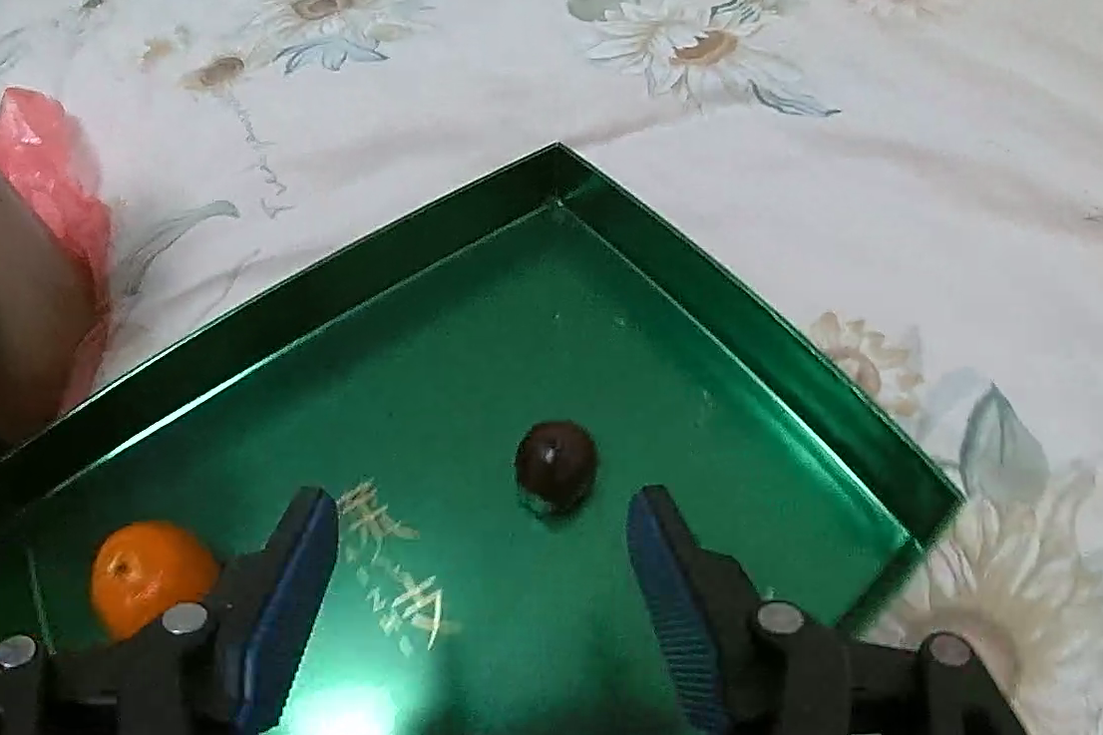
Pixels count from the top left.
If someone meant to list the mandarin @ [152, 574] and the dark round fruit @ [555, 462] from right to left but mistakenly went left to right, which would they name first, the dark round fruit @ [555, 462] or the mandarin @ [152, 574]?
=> the mandarin
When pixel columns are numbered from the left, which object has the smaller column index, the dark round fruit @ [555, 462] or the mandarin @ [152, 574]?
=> the mandarin
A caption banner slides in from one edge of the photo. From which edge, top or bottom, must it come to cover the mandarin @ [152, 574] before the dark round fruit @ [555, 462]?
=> bottom
